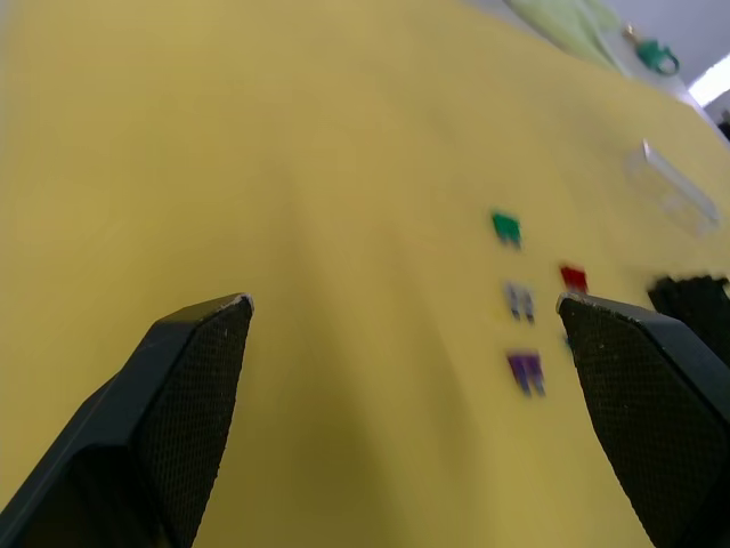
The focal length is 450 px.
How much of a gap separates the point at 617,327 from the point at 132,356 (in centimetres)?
8.2

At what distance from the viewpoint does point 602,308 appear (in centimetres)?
8.6

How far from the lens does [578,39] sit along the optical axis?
545mm

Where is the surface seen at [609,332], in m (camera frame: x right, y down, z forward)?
(0.045, 0.011, 0.082)

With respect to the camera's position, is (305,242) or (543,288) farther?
(543,288)

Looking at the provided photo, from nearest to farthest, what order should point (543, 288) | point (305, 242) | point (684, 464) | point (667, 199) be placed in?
point (684, 464) < point (305, 242) < point (543, 288) < point (667, 199)

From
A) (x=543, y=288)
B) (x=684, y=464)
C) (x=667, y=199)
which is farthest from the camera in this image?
(x=667, y=199)

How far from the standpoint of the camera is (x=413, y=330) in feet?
0.564

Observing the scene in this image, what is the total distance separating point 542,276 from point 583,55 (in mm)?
416

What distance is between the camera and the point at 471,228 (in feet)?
0.741

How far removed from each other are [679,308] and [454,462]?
0.653 ft

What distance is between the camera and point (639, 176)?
0.374 meters

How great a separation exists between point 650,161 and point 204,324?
404 mm

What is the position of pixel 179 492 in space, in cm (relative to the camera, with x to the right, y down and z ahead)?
(-2.7, 3.2, 6.6)

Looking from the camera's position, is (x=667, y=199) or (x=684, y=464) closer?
(x=684, y=464)

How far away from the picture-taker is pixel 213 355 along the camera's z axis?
7.9 centimetres

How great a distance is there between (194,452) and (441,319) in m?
0.125

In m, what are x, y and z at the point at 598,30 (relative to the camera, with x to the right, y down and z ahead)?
(0.325, -0.339, 0.618)

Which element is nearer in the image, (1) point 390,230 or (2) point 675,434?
(2) point 675,434

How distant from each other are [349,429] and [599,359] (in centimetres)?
7.7

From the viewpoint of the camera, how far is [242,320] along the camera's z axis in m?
0.099

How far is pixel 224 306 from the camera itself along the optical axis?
0.289 ft

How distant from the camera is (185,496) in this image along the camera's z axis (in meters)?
0.068
